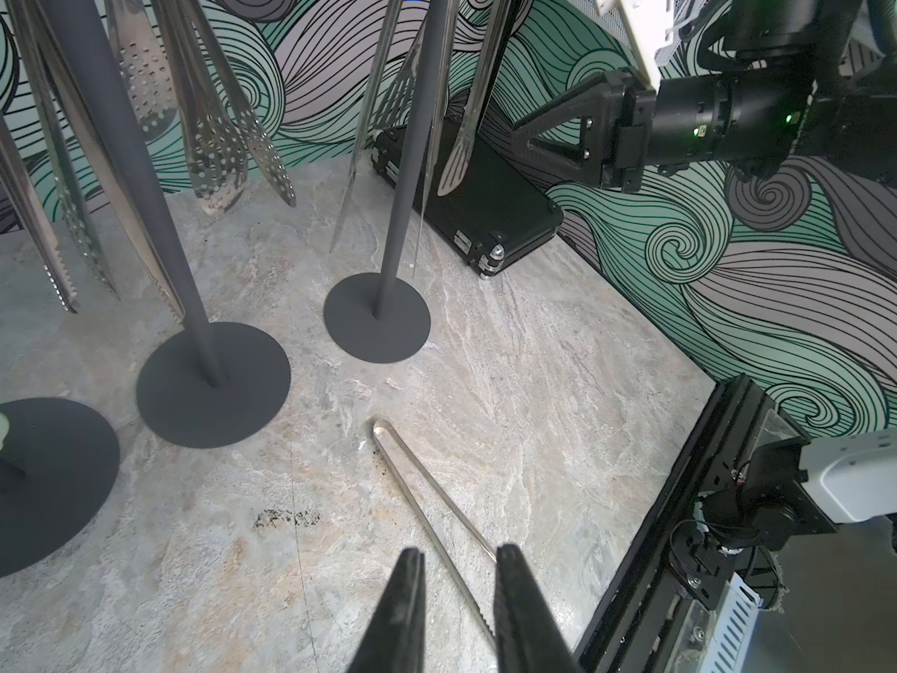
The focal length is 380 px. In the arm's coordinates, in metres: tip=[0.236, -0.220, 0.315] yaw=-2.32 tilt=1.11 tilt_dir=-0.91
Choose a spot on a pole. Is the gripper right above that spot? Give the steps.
Pole: at (75, 24)
Spot straight below the gripper: (356, 611)
Offset right in the picture ≈ -0.165 m
Offset up in the picture ≈ 0.176 m
Picture right, in the arm's axes = (cos(yaw), sin(yaw)) = (cos(-2.32), sin(-2.32)) = (-0.681, -0.732)
Picture up, in the arm's axes = (-sin(yaw), cos(yaw)) = (0.732, -0.681)
Move = offset right · picture right + offset up · picture up = -0.165 · (-0.681, -0.732) + 0.176 · (0.732, -0.681) = (0.241, 0.001) m
New position = tip + move = (0.236, -0.220) + (0.241, 0.001) = (0.477, -0.219) m
Length of the move = √(0.241² + 0.001²) = 0.241 m
Lined up (within 0.02 m)? 0.241 ≥ 0.02, so no
